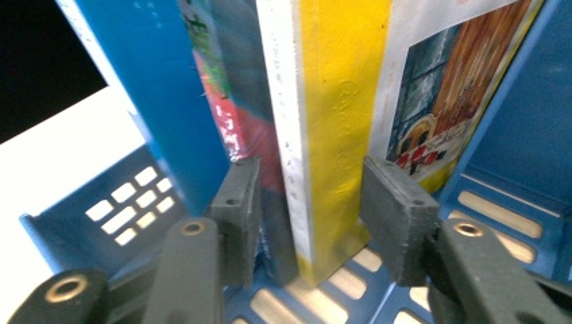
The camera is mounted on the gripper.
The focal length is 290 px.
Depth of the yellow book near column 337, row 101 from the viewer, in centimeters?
10.5 cm

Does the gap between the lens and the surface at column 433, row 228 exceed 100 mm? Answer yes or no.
No

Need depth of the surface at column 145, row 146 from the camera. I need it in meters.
0.193 m

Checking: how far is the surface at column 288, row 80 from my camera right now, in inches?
3.6 in

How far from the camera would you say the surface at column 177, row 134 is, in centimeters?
16.5 cm

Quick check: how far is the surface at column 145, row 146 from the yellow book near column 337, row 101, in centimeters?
14.2 cm

